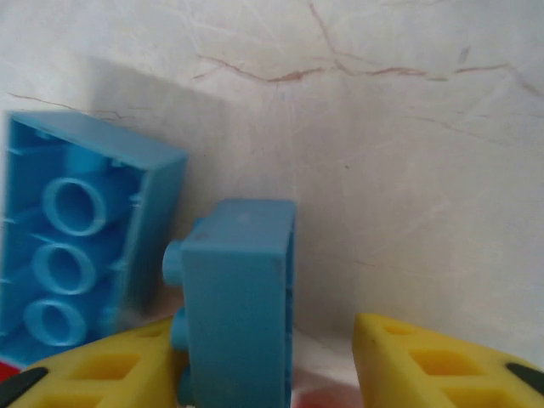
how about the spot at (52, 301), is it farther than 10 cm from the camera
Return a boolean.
False
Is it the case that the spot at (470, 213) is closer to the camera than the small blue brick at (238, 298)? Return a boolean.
False
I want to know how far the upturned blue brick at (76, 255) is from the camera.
7.2 cm
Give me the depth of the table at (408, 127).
7.8 cm
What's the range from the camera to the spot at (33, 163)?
7.0 cm
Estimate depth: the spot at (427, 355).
7.0 cm
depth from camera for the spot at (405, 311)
9.2 cm
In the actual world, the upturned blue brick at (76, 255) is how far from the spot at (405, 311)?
8.4 cm
